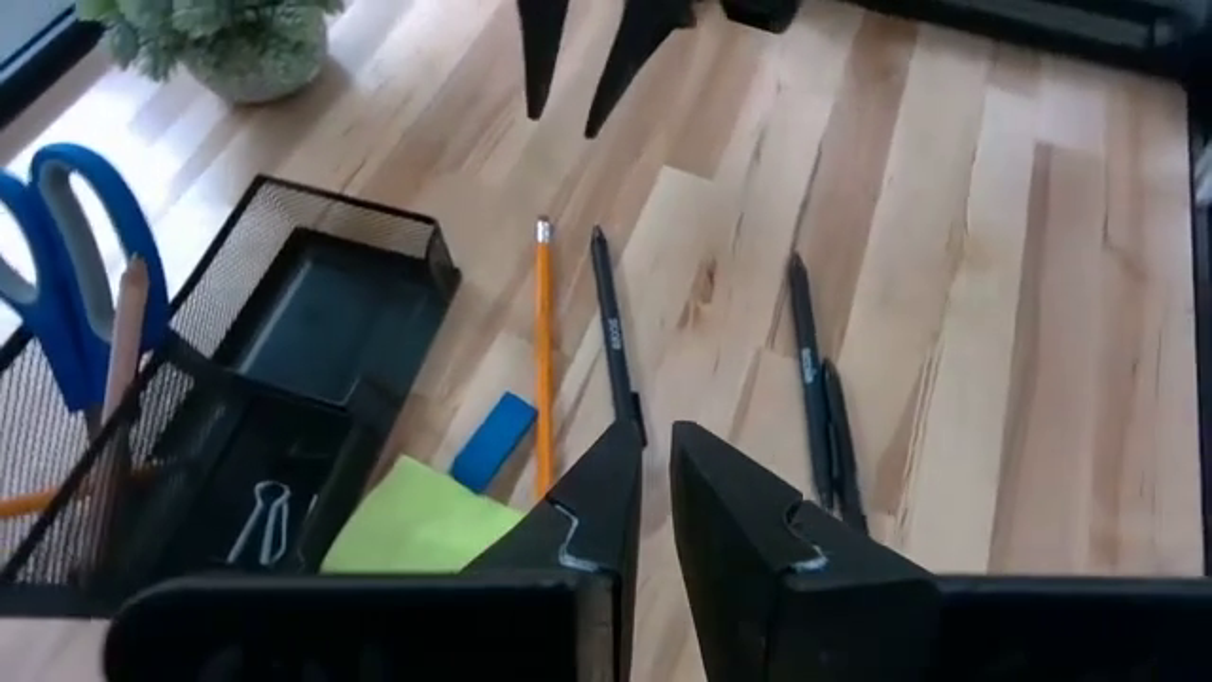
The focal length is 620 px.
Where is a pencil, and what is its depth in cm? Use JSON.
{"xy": [544, 448], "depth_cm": 30.3}
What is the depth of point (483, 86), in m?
0.419
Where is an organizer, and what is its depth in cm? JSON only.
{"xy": [267, 396], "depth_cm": 28.1}
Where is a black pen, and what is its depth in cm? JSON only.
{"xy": [625, 398], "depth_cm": 31.4}
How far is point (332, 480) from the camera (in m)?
0.265
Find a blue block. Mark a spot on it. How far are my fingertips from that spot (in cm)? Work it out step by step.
Where the fingertips would meet: at (667, 453), depth: about 11.0 cm
Blue block: at (481, 457), depth: about 29.8 cm
Forward = object depth - fingertip depth = 29.8 - 11.0 = 18.8 cm
Right of the fingertips: about -7.2 cm
Down from the fingertips: about 3.5 cm
Straight-line distance = sqrt(forward^2 + right^2 + down^2) = sqrt(18.8^2 + (-7.2)^2 + 3.5^2) = 20.4 cm
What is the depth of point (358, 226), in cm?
33.5
